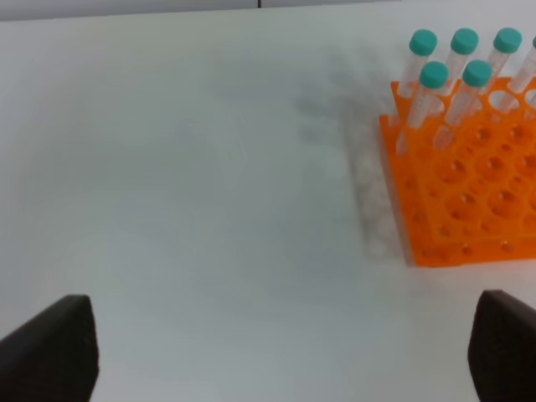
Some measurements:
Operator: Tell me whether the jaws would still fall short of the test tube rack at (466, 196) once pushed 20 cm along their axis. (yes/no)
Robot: Yes
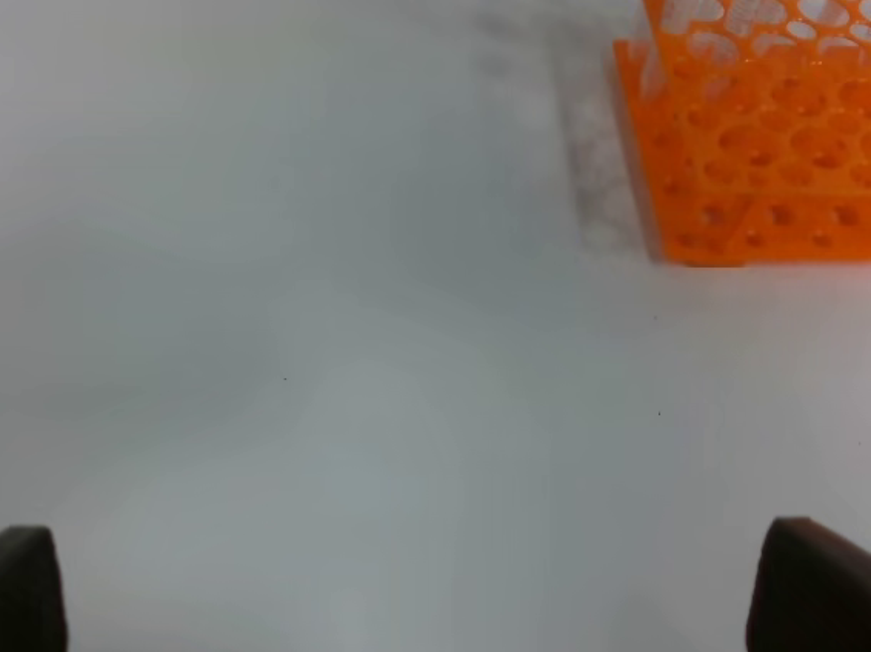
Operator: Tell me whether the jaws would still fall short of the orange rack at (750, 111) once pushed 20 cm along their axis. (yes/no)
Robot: Yes
